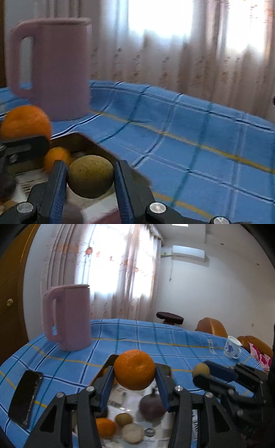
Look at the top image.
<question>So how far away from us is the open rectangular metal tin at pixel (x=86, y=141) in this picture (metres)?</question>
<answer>About 0.301 metres</answer>
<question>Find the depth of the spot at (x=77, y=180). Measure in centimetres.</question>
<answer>About 11.0 centimetres</answer>
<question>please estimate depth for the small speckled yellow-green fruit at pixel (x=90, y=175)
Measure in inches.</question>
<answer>About 4.3 inches</answer>
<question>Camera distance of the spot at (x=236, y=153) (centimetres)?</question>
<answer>About 36.6 centimetres</answer>
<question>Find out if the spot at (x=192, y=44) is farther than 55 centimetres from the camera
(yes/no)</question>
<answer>Yes</answer>
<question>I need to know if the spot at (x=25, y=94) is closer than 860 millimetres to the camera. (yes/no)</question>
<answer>Yes</answer>
